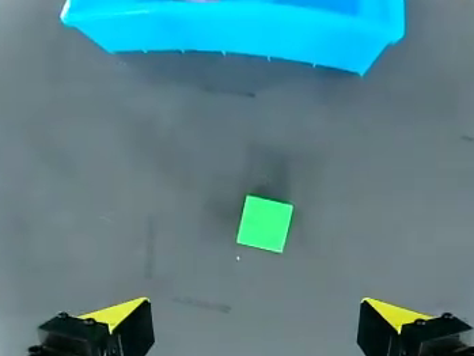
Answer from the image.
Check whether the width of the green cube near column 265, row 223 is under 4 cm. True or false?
True
